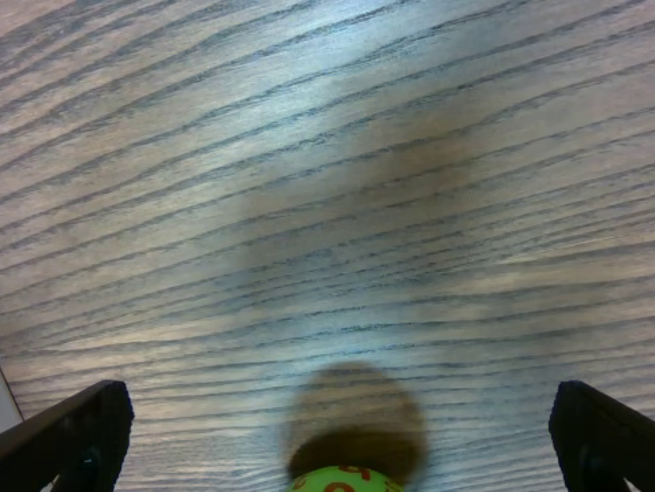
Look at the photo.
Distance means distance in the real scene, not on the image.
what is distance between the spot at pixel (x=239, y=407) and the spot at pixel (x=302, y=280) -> 6.3 cm
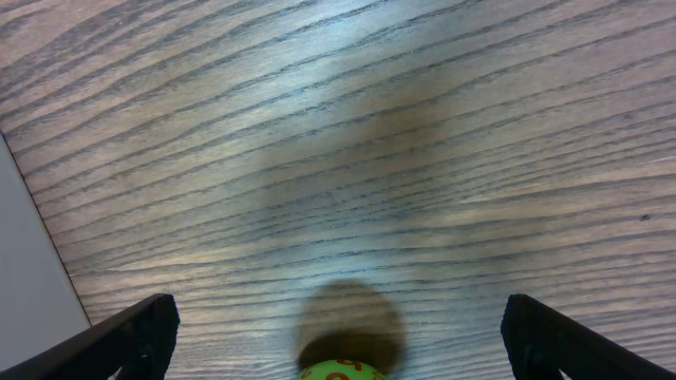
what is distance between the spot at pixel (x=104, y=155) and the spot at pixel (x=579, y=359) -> 18.6 cm
